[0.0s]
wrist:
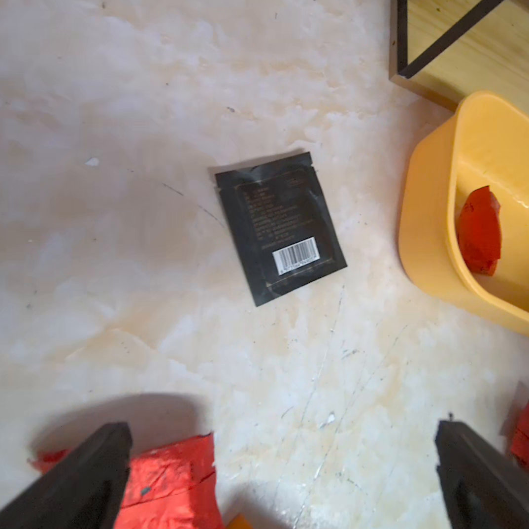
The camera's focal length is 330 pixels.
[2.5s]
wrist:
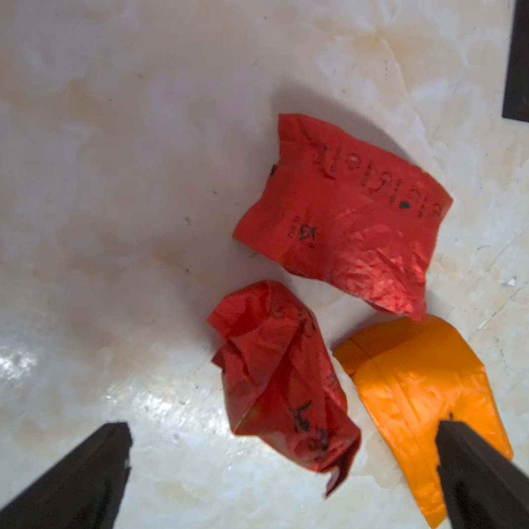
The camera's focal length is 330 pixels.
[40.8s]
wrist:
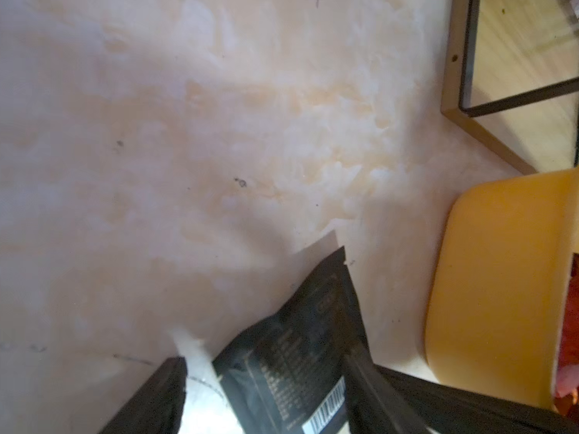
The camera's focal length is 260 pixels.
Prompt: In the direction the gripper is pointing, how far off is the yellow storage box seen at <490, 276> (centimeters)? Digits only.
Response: 5.5

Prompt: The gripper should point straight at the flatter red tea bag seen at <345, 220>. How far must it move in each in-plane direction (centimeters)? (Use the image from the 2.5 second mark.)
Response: right by 2.5, up by 4.2

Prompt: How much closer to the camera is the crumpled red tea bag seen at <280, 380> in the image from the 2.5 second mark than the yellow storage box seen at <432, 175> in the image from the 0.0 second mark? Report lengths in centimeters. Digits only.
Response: 14.1

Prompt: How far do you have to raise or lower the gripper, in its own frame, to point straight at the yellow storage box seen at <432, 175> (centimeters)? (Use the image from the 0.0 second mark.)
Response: up by 2.4

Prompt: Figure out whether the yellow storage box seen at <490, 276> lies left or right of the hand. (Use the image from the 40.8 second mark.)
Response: right

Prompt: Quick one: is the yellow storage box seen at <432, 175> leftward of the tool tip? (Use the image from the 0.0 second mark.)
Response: no

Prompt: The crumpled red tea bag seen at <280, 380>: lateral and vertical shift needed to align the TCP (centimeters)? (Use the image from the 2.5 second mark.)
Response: right by 0.0, up by 0.5

